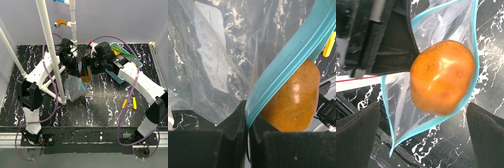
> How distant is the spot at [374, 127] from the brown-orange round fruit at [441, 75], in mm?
~77 millimetres.
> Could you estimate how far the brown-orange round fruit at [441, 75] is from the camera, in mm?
~155 millimetres.
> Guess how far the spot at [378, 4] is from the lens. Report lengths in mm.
~110 millimetres.
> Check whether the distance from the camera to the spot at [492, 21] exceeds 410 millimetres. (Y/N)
N.
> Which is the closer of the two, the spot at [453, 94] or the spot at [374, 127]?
The spot at [374, 127].
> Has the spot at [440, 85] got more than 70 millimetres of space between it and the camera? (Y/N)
Y.
